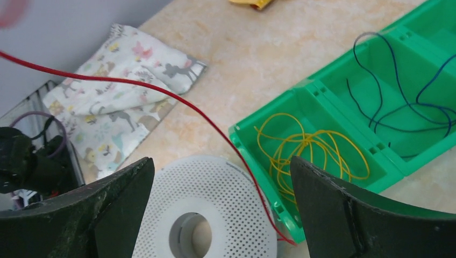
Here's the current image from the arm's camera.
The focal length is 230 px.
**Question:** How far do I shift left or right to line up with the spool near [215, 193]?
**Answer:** 1.1 cm to the left.

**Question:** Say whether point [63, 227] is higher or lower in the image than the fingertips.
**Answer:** Lower.

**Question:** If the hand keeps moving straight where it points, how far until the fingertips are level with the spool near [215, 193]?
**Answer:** 4.1 cm.

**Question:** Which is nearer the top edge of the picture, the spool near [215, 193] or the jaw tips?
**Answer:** The jaw tips.

